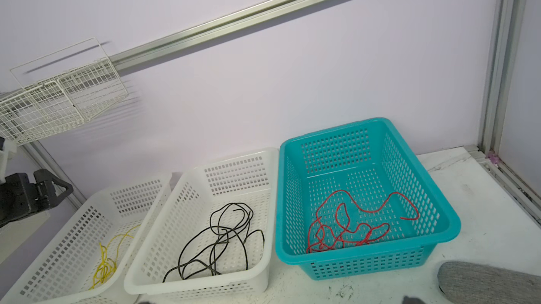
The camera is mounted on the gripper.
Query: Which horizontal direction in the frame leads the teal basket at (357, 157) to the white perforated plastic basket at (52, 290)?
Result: left
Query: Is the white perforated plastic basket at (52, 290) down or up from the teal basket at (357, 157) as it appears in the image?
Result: down
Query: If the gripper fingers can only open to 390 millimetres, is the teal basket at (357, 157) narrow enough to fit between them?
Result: yep
